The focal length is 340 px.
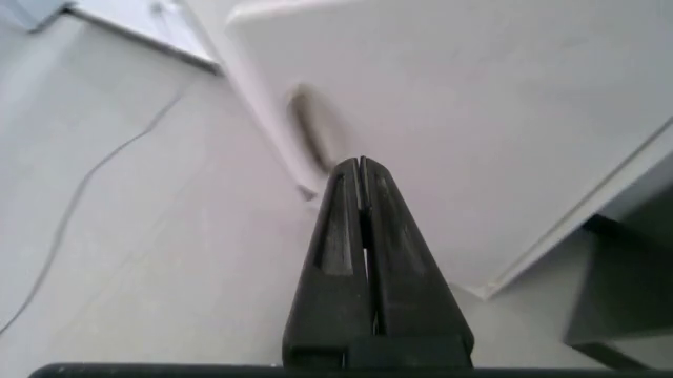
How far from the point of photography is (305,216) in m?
0.953

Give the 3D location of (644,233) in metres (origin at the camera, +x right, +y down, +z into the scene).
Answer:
(0.578, 0.086, 0.630)

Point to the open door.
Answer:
(473,116)

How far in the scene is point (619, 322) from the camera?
1.858 feet

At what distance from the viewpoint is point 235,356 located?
820 mm

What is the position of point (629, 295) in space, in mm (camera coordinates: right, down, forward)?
(507, 186, 580)

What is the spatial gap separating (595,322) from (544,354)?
0.125m

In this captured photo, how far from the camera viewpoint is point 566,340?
2.285 ft

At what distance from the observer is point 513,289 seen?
0.761 meters

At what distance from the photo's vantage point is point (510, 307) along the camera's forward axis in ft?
2.430

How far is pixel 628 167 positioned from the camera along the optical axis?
0.271m

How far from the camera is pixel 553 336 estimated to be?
704 millimetres
